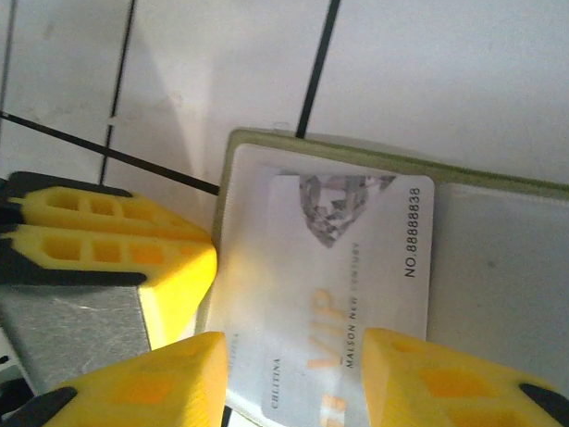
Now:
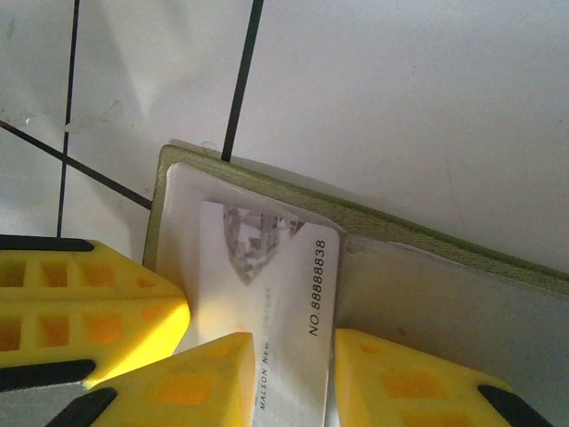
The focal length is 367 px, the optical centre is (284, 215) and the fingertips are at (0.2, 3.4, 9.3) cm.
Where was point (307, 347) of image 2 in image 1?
[403, 289]
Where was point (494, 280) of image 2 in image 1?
out of view
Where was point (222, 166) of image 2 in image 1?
[296, 142]
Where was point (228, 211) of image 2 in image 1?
[306, 180]
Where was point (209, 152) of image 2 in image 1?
[281, 132]
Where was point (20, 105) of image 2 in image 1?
[53, 102]
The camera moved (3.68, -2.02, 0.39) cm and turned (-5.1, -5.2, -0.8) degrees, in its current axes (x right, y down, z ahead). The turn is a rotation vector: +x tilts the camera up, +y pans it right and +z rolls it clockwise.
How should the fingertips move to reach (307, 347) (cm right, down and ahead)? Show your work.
Match in image 1: (403, 289)
Lens distortion: small
With the camera's turn undone = (403, 289) rotated by (5.1, 5.2, 0.8) degrees = (438, 259)
Shift in x = 438 − 307 = 131 px
Pixels from centre = 438 − 284 = 154 px
Depth = (focal length × move right − pixels from centre × move ahead) ÷ shift = (367 × 3.68 − 154 × 0.39) ÷ 131 = (1350.56 − 60.06) ÷ 131 = 1290.5 ÷ 131 = 9.9 cm
Right of the camera = (x − centre x) × depth ÷ focal length = (307 − 284) × 9.9 ÷ 367 = 0.6 cm
Down from the camera = (y − centre y) × depth ÷ focal length = (347 − 215) × 9.9 ÷ 367 = 3.6 cm
From the fingertips = (right, down, depth) − fingertips = (0.6, 3.6, 9.9) − (0.2, 3.4, 9.3) = (0.4, 0.2, 0.6) cm
If I closed now, would that point be between the fingertips? yes
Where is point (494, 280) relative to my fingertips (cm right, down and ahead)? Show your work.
Match in image 1: out of view, so can't triangulate
Depth ≈ 8.0 cm
Right of the camera = (x − centre x) × depth ÷ focal length = (494 − 284) × 8.0 ÷ 367 = 4.6 cm
Down from the camera = (y − centre y) × depth ÷ focal length = (280 − 215) × 8.0 ÷ 367 = 1.4 cm
From the fingertips = (right, down, depth) − fingertips = (4.6, 1.4, 8.0) − (0.2, 3.4, 9.3) = (4.4, -2.0, -1.3) cm
If I closed now, would that point be between the fingertips? no
